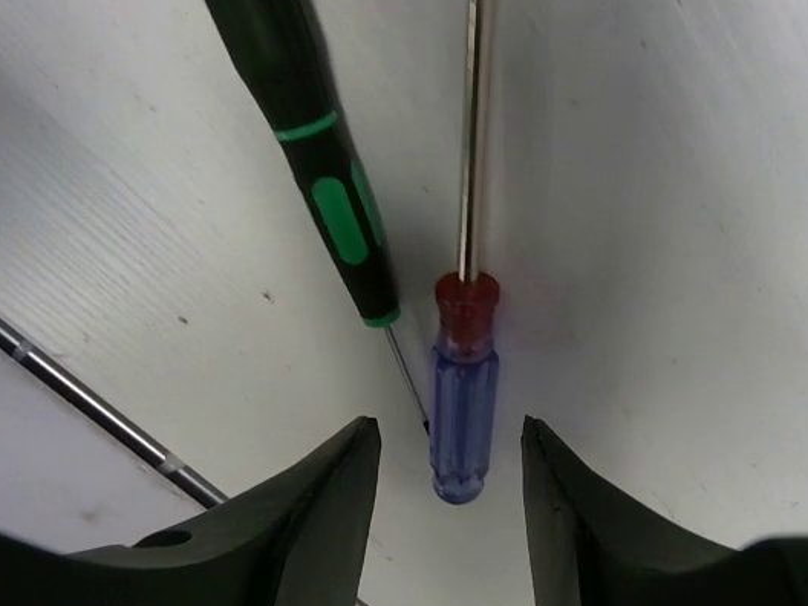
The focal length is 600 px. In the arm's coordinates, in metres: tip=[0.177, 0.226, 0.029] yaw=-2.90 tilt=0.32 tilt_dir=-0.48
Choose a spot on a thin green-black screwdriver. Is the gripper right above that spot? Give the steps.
Thin green-black screwdriver: pixel (268, 26)
Going straight down, the gripper lands at: (459, 405)
Error right in the picture ≈ -0.033 m
Error up in the picture ≈ 0.087 m
Picture right, in the arm's axes = (cos(yaw), sin(yaw)) = (cos(-2.90), sin(-2.90)) = (-0.971, -0.239)
Picture up, in the arm's axes = (-sin(yaw), cos(yaw)) = (0.239, -0.971)
Move = error right × picture right + error up × picture up = -0.033 × (-0.971, -0.239) + 0.087 × (0.239, -0.971) = (0.053, -0.077) m
Target = tip + move = (0.177, 0.226) + (0.053, -0.077) = (0.230, 0.149) m
Length of the move = √(0.053² + (-0.077)²) = 0.093 m
Lined up (within 0.02 m)? 0.093 ≥ 0.02, so no
